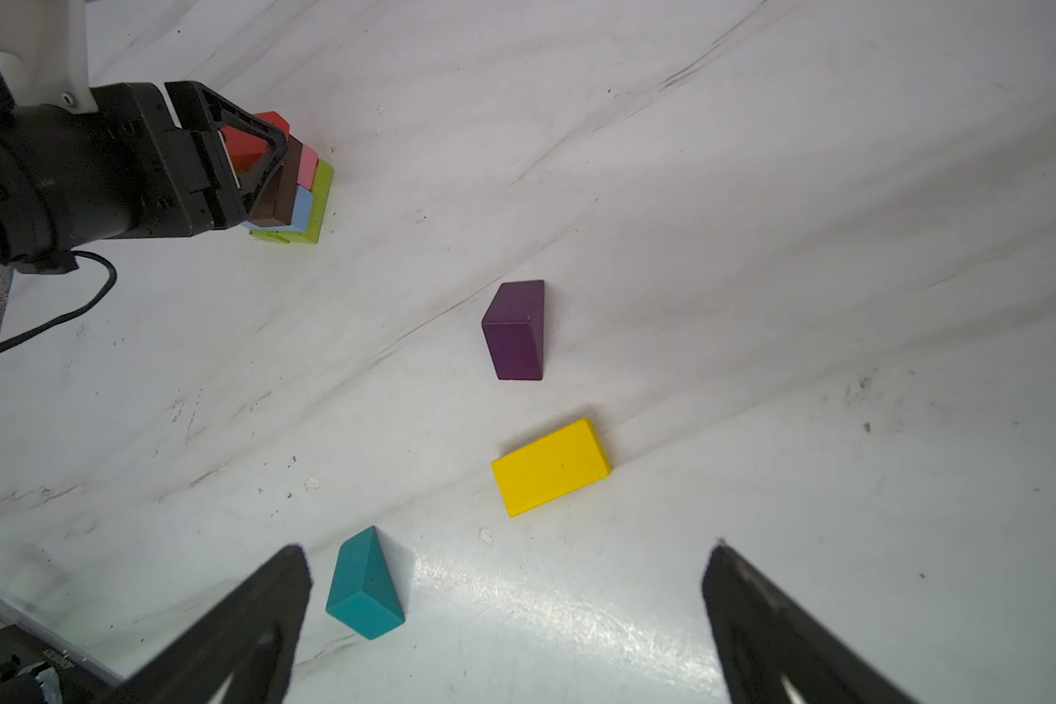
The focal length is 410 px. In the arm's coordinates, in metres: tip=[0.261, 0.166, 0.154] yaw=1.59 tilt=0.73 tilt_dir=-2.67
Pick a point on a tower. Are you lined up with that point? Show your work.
Tower: at (297, 193)
Where the gripper would land if it went straight down: (589, 482)
Gap right in the image: about -0.202 m
Gap up in the image: about 0.183 m
Image right, in the arm's axes = (cos(yaw), sin(yaw)) = (cos(1.59), sin(1.59)) = (-0.019, 1.000)
Image up, in the arm's axes = (-sin(yaw), cos(yaw)) = (-1.000, -0.019)
Move = gap right * image right + gap up * image up = -0.202 * (-0.019, 1.000) + 0.183 * (-1.000, -0.019) = (-0.179, -0.205) m
Goal = tip + move = (0.261, 0.166) + (-0.179, -0.205) = (0.082, -0.039) m
Length of the move = sqrt((-0.179)^2 + (-0.205)^2) = 0.272 m
Lined up (within 0.02 m)? 0.272 >= 0.02, so no
